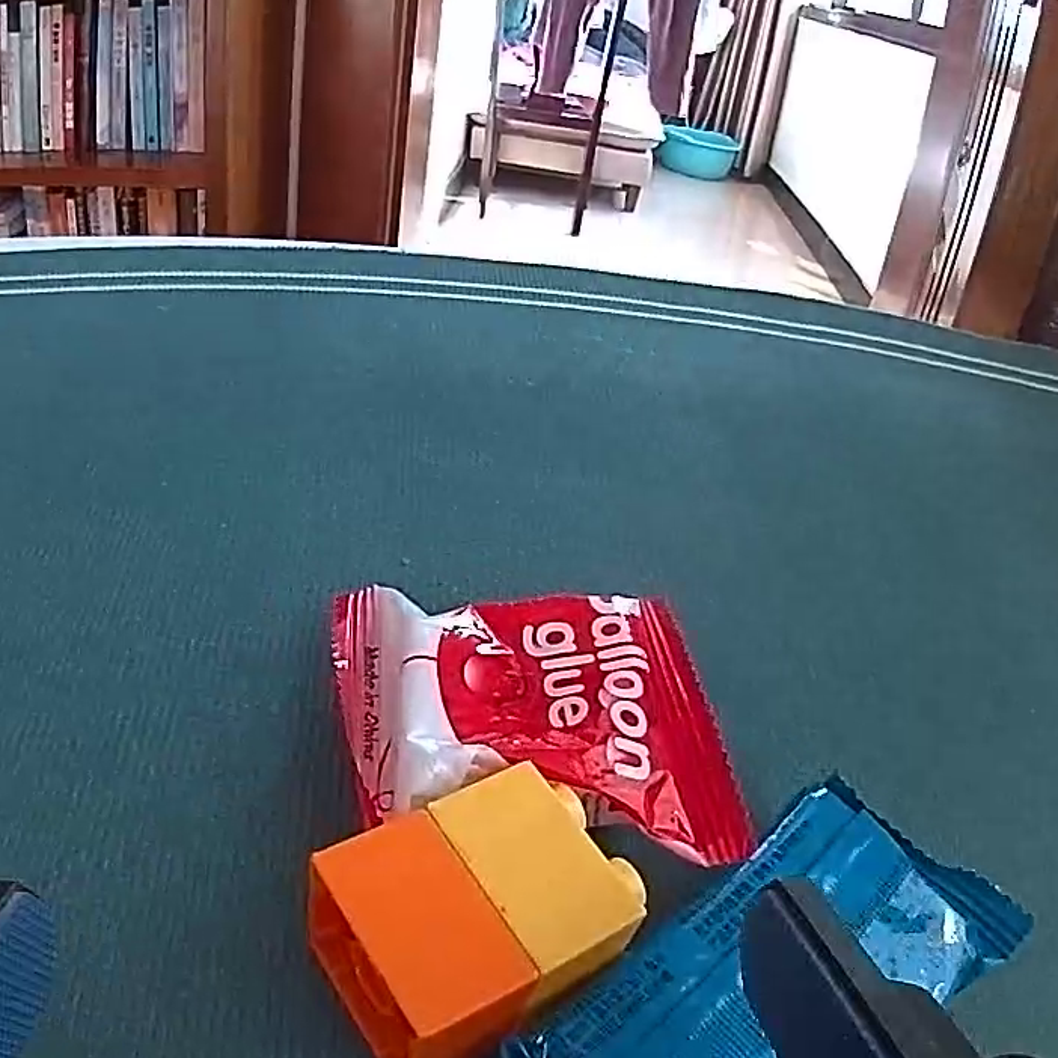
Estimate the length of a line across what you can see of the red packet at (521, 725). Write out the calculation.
True span: about 6.9 cm
Edge pixels: (340, 719), (721, 732)
Span in pixels = sqrt((721 - 340)^2 + (732 - 719)^2) = 381 px
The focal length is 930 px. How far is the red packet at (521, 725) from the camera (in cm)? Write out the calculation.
Distance from the camera = focal length * true span / span in pixels = 930 * 6.9 / 381 = 16.8 cm
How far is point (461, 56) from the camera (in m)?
2.38
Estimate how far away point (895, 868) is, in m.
0.14
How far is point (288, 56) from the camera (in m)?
1.01
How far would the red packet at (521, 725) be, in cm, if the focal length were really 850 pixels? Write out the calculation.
Distance from the camera = focal length * true span / span in pixels = 850 * 6.9 / 381 = 15.4 cm
